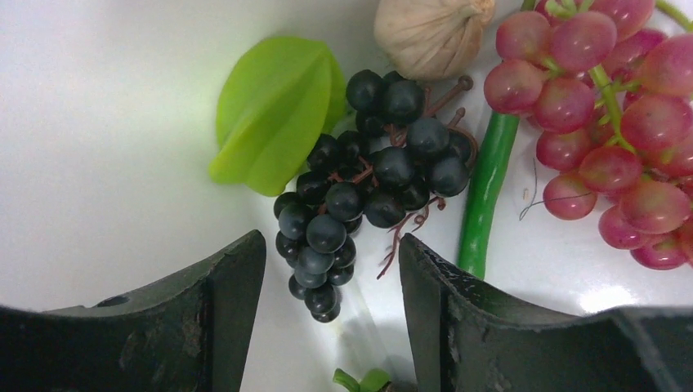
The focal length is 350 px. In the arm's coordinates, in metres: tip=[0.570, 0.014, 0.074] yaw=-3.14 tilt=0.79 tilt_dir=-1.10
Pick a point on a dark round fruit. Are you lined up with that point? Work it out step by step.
Dark round fruit: pixel (321, 297)
Where the gripper would land if lowered straight down: (343, 231)
Offset right in the picture ≈ -0.023 m
Offset up in the picture ≈ -0.048 m
Picture right, in the arm's axes = (cos(yaw), sin(yaw)) = (cos(-3.14), sin(-3.14)) = (-1.000, -0.002)
Picture up, in the arm's axes = (-sin(yaw), cos(yaw)) = (0.002, -1.000)
Move = offset right · picture right + offset up · picture up = -0.023 · (-1.000, -0.002) + (-0.048) · (0.002, -1.000) = (0.023, 0.048) m
Target = tip + move = (0.570, 0.014) + (0.023, 0.048) = (0.593, 0.062) m
Distance to move = √(0.023² + 0.048²) = 0.053 m
Lined up (within 0.02 m)? 0.053 ≥ 0.02, so no
